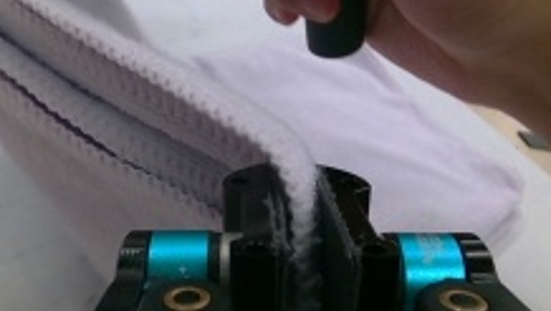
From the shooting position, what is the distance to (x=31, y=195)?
8.56 inches

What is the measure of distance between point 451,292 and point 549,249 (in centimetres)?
33.8

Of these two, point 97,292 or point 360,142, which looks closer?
point 97,292

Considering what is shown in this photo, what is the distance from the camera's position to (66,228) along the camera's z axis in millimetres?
215

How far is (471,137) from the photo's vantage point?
0.438 metres

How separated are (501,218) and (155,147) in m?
0.302

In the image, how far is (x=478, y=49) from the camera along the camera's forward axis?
181mm

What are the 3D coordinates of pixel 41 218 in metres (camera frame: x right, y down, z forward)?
(-0.093, 0.025, 0.212)

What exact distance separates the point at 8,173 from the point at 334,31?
14.3 centimetres

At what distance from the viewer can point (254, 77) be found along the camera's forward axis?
357 millimetres

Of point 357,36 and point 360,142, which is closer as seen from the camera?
point 357,36

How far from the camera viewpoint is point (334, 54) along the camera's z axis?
8.60 inches

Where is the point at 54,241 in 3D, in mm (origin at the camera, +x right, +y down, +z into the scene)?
(-86, 33, 207)

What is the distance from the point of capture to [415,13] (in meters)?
0.180

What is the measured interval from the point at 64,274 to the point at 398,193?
203mm

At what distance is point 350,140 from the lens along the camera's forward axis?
0.351 meters

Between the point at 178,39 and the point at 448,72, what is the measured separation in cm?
20.1

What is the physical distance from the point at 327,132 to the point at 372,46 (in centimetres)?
12.8

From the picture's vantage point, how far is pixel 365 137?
359 mm

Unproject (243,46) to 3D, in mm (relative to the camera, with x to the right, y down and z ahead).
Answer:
(-22, -74, 382)
